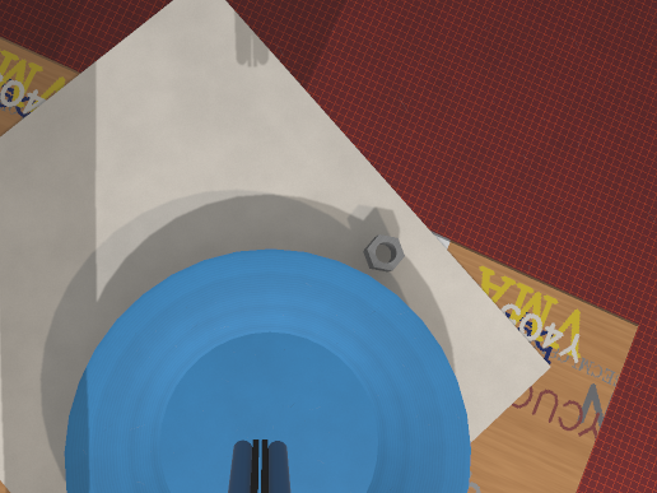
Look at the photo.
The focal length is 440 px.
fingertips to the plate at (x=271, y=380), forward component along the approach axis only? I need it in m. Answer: 0.105 m.
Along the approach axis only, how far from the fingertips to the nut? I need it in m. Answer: 0.124 m.
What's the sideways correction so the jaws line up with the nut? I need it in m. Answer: Right 0.076 m.
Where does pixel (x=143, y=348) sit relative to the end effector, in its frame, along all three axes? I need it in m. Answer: Left 0.065 m, up 0.003 m and forward 0.099 m.
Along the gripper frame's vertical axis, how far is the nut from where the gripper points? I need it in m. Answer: Up 0.055 m.
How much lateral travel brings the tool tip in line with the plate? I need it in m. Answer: Right 0.005 m.
